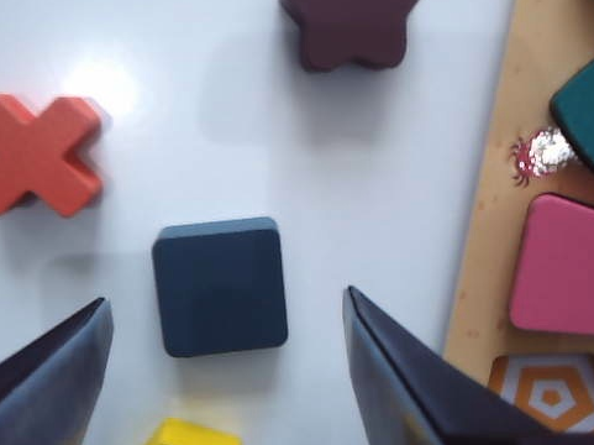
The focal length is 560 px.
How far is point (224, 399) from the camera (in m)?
0.154
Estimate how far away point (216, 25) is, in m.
0.133
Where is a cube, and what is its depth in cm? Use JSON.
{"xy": [220, 286], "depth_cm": 13.4}
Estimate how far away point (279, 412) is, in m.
0.155
